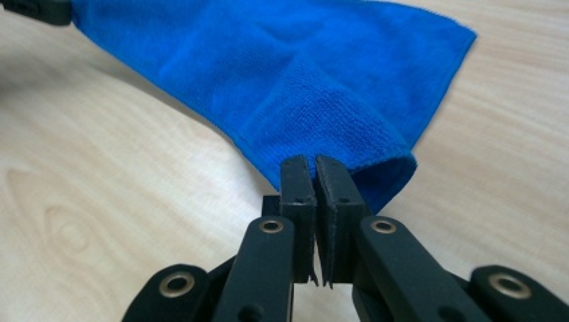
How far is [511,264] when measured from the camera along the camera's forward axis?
0.437 ft

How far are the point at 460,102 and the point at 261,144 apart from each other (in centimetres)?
13.4

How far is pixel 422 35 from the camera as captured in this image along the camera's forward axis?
22.1cm

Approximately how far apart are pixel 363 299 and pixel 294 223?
24 millimetres

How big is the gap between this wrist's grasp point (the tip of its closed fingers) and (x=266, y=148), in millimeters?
57

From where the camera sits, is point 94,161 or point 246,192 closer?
point 246,192

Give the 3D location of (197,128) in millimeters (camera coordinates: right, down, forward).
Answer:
(-61, -23, 207)

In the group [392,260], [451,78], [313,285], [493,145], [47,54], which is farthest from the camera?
[47,54]

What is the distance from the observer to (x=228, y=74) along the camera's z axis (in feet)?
0.65

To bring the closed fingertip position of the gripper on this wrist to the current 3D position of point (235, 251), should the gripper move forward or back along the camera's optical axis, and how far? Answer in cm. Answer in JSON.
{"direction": "forward", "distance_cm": 4.1}

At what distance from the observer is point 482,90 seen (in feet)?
0.63

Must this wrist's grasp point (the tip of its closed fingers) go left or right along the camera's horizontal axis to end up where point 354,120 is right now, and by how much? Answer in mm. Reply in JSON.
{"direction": "right", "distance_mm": 24}

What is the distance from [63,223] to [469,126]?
0.836ft

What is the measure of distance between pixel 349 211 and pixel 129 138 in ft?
0.62

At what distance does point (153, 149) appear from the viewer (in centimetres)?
20.1

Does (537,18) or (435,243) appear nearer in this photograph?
(435,243)

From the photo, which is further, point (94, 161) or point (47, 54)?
point (47, 54)

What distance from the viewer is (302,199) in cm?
7.7

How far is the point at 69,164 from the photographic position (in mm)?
204

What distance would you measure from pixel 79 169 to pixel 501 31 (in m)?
0.33

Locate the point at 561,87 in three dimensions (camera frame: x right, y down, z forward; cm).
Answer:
(17.7, -4.7, 18.5)

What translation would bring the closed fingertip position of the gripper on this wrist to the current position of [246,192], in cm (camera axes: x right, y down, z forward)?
(-3.1, 1.2, 6.0)

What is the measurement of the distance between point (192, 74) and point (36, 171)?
12.9 cm

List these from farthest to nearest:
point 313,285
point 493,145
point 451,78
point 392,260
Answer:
point 451,78, point 493,145, point 313,285, point 392,260

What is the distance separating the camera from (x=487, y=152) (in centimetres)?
16.7

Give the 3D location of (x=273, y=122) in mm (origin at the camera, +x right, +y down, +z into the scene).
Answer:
(-6, -22, 168)

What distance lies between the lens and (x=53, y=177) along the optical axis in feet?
0.65
